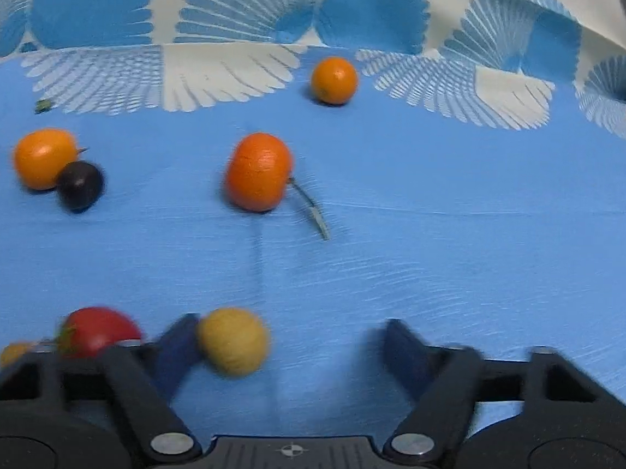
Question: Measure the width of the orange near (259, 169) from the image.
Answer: 0.030 metres

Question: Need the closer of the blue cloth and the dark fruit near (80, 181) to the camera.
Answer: the dark fruit

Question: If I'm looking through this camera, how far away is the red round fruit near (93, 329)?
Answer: 0.125 metres

